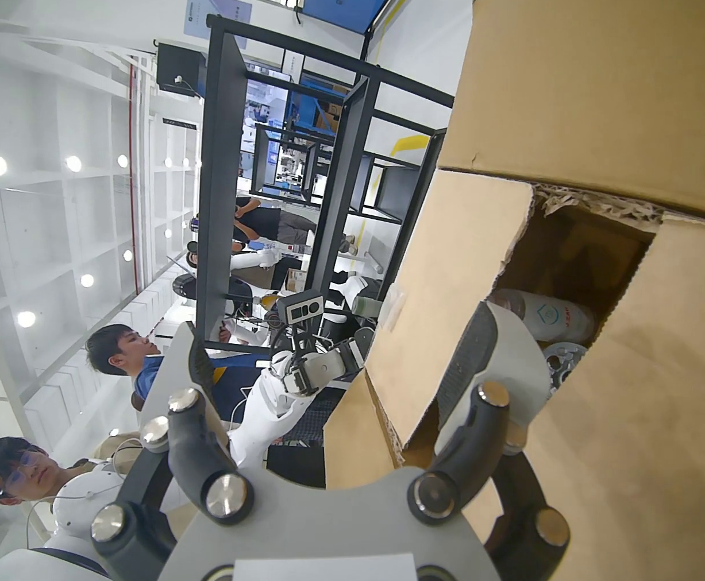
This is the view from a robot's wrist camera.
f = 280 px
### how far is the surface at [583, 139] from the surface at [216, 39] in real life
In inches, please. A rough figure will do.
My estimate is 27 in.

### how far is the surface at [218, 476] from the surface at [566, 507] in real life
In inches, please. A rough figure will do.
My estimate is 5 in.

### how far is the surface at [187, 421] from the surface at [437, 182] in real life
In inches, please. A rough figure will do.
My estimate is 9 in.

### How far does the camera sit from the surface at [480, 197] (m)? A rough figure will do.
0.18 m or so.

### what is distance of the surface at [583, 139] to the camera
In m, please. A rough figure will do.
About 0.11 m from the camera.

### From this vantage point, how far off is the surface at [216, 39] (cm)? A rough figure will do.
It's roughly 50 cm from the lens.

